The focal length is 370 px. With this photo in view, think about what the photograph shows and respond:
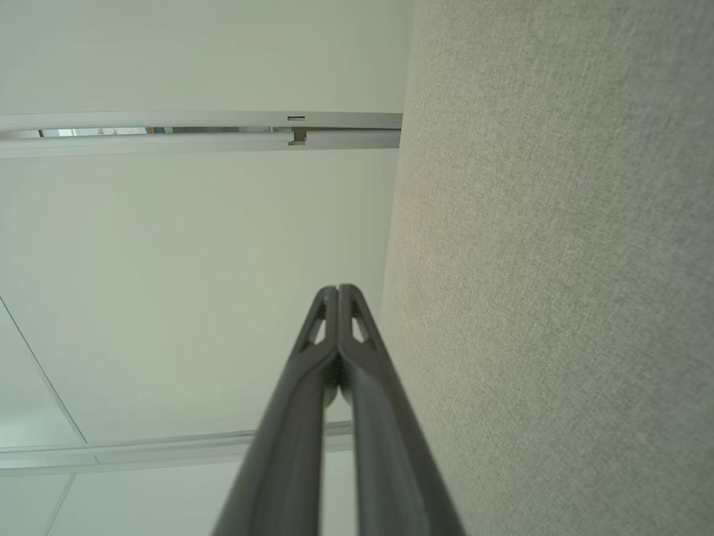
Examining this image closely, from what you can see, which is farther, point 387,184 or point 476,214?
point 387,184

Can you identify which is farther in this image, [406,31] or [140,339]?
[140,339]

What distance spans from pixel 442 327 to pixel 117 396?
111.5 cm

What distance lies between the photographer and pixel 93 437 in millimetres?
1105

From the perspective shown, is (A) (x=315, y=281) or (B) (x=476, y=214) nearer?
(B) (x=476, y=214)

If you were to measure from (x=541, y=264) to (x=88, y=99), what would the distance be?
82.6cm

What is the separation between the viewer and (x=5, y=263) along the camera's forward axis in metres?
0.769

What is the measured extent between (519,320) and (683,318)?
86 millimetres

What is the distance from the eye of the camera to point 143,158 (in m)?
0.723

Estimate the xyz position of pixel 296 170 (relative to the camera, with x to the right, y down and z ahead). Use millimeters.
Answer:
(-133, -215, 798)

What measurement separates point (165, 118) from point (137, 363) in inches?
26.94

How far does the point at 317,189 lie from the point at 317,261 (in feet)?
0.627

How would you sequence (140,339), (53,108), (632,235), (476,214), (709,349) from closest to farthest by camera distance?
1. (709,349)
2. (632,235)
3. (476,214)
4. (53,108)
5. (140,339)

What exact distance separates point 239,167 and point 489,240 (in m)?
0.659

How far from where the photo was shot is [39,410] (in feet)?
3.288

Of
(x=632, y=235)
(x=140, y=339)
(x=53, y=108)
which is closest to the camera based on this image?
(x=632, y=235)

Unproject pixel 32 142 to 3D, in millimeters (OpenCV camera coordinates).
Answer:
(-645, -251, 660)

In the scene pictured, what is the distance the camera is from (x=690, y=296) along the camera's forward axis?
13.2cm

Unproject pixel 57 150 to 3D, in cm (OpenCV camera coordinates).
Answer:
(-60.1, -23.8, 67.5)

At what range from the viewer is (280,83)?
0.700 m

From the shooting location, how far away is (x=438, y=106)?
1.011 feet

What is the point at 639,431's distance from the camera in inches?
6.10

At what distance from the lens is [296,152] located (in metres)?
0.777
